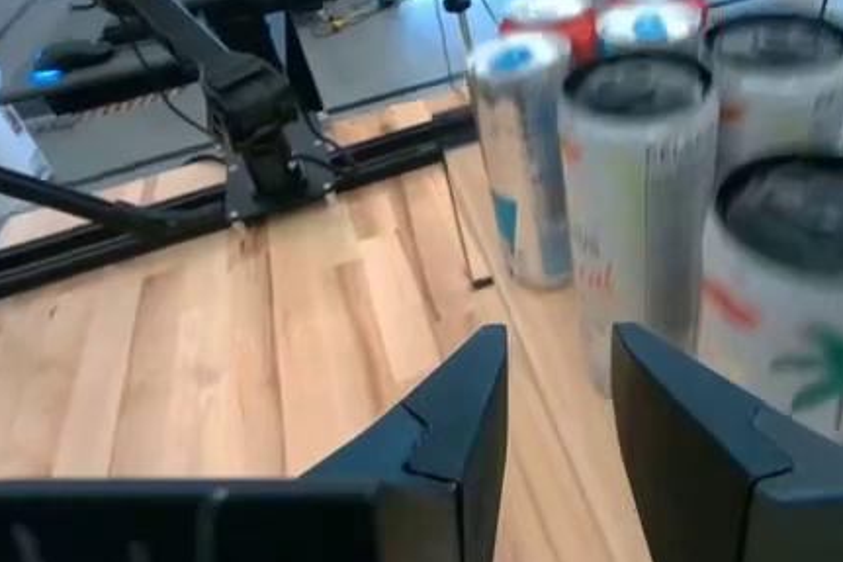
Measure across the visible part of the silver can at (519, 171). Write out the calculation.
Physical size ~ 13.8 cm
Opposite edges: (519, 34), (519, 280)
Size in pixels = 280 - 34 = 246 px
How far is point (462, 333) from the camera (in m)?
0.56
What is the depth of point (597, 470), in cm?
28.1
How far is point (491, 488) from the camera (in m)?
0.08
